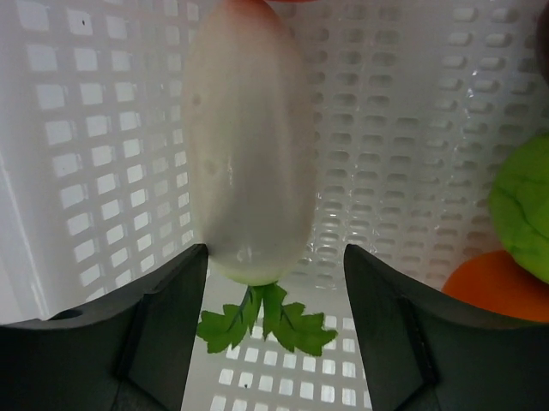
[INFO] the smooth white radish side-to-side offset relative to the gripper: Left 0.9cm.
[INFO] the orange fruit seen at (491, 282) horizontal side vs hand: Right.
[INFO] jaw tips to the smooth white radish forward along the tool axis: 2.3cm.
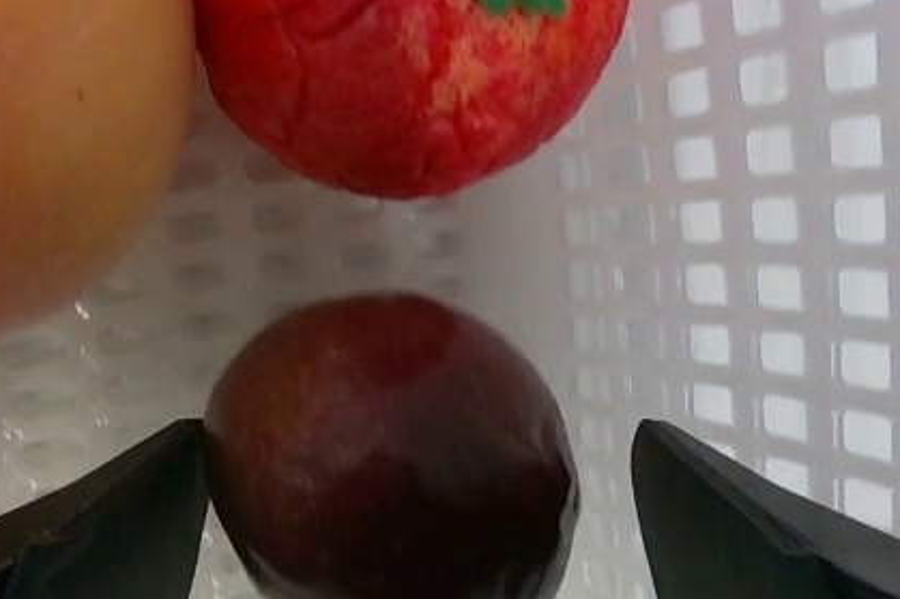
[INFO] the dark red apple seen at (398, 497) side-to-side offset relative to the gripper: Left 0.2cm.
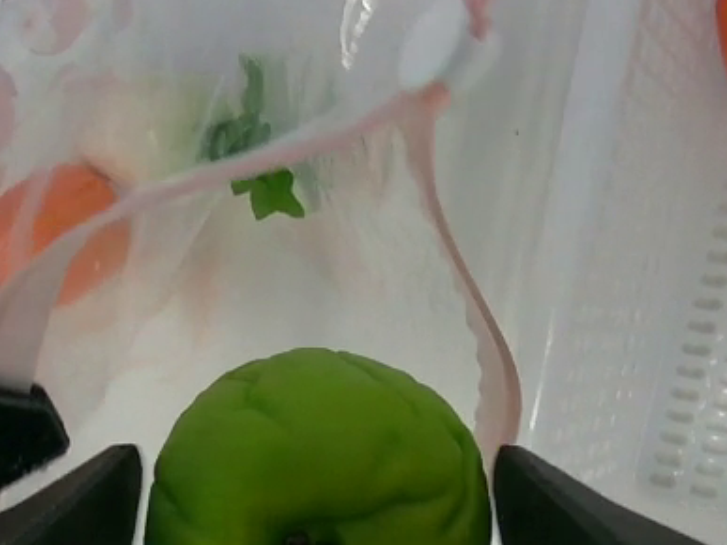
[INFO] the white perforated tray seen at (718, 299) side-to-side offset relative to the gripper: Right 16.1cm.
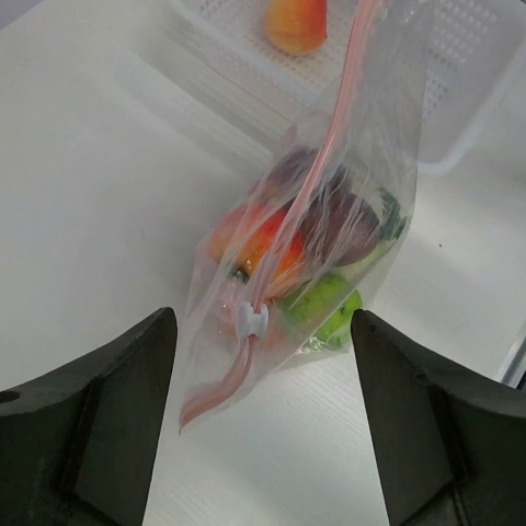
[INFO] the food seen at (294, 22) side-to-side offset relative to the gripper: Right 2.4cm.
